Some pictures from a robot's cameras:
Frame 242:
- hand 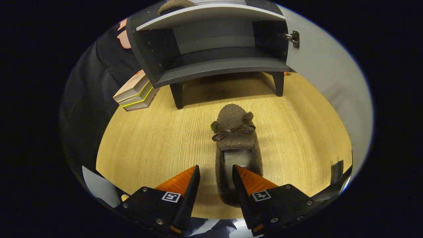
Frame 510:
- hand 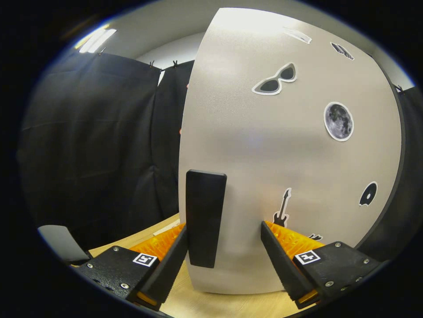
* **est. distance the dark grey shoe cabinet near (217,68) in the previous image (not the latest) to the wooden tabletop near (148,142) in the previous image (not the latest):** 28 cm.
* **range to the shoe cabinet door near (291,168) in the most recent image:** 13 cm.
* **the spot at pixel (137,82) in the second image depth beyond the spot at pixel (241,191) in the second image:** 66 cm.
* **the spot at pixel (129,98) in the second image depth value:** 78 cm.
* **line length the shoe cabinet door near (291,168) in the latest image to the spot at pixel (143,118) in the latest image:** 103 cm.
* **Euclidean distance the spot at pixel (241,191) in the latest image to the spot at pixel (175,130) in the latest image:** 94 cm.
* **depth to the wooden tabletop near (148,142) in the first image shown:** 25 cm.
